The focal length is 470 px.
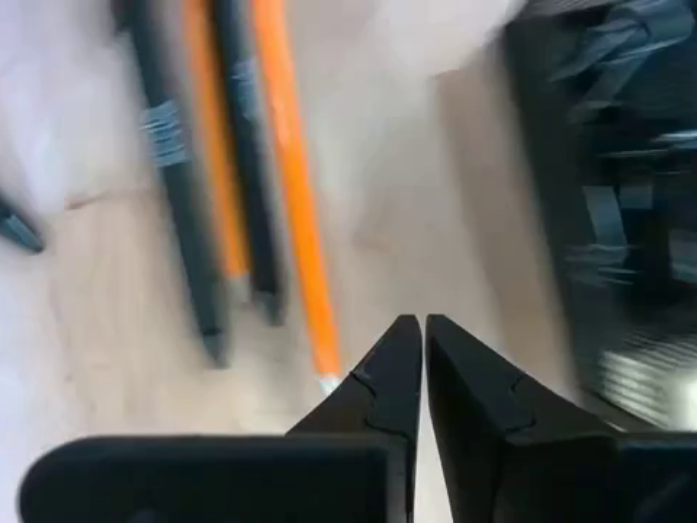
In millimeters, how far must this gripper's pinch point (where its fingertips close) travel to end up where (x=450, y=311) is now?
49

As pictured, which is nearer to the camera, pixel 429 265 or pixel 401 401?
pixel 401 401

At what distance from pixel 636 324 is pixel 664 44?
0.084 metres

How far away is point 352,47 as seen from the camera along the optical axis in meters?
0.153

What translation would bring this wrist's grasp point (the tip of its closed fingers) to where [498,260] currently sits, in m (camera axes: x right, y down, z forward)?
(0.031, -0.018, 0.047)

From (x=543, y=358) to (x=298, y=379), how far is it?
8.3cm

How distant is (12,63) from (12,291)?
70 millimetres

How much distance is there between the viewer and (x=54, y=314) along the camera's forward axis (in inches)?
6.06

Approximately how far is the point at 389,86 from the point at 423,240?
51 mm

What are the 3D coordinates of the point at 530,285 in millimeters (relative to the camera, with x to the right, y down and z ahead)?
(62, 8, 155)

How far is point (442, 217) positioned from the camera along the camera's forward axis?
15.4cm

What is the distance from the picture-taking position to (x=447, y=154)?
0.504ft

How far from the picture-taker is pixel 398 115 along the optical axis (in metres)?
0.153

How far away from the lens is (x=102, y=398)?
0.508 ft

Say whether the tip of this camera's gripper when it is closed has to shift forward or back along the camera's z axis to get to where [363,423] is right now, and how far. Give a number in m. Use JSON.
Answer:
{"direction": "back", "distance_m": 0.048}

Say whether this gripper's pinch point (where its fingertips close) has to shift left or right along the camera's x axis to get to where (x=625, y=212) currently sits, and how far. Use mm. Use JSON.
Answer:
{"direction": "right", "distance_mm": 66}

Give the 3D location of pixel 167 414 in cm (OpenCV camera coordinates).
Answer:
(-5.7, 4.9, 15.5)

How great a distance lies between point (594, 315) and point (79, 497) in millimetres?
150

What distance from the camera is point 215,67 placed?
149 mm

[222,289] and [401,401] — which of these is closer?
[401,401]

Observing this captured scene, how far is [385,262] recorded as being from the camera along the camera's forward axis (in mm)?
154

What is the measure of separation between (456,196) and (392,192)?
0.021 m

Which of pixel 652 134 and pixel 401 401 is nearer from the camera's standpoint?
pixel 401 401

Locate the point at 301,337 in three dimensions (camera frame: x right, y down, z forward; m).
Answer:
(-0.015, 0.025, 0.155)

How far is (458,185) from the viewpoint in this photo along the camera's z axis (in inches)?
6.06
